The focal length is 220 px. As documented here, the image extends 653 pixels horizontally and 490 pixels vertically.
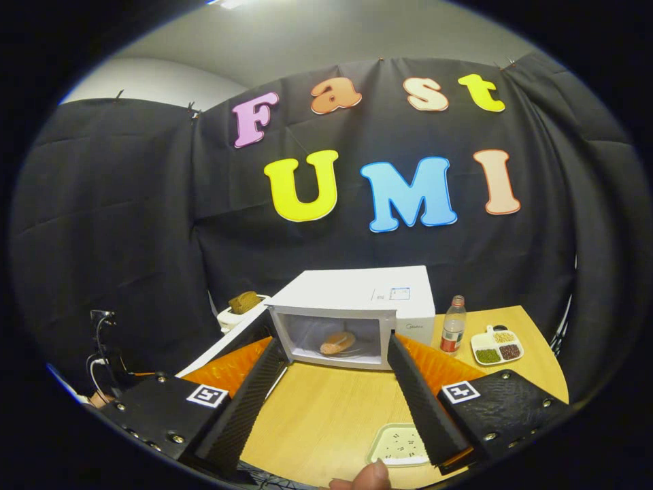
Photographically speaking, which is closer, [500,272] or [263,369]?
[263,369]

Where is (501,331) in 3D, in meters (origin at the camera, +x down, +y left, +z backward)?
(0.296, -0.536, -0.454)

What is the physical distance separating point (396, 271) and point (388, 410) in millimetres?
435

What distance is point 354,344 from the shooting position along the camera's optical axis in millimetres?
559

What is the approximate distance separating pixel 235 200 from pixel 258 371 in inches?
38.40

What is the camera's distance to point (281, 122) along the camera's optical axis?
82.1 cm

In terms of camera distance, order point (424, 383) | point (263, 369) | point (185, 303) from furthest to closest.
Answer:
point (185, 303)
point (263, 369)
point (424, 383)

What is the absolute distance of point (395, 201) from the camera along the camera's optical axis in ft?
2.486

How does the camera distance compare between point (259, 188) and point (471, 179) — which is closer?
point (471, 179)

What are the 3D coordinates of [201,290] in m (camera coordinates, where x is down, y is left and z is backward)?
(0.257, 0.627, -0.941)

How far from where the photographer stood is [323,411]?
362 millimetres

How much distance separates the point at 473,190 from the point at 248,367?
0.859m

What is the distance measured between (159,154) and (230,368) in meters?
1.330

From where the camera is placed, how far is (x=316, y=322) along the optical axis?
68.0 cm

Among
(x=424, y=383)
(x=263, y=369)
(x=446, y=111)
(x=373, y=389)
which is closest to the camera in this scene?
(x=424, y=383)

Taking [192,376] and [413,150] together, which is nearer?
[192,376]

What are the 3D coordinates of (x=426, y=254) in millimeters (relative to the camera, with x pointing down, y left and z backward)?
(41, -371, -751)

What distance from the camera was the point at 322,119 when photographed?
0.775m

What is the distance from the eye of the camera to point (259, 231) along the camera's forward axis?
935mm

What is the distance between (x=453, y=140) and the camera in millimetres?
637

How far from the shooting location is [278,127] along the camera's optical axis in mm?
828

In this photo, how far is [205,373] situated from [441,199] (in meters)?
0.827

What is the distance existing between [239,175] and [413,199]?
0.770 meters
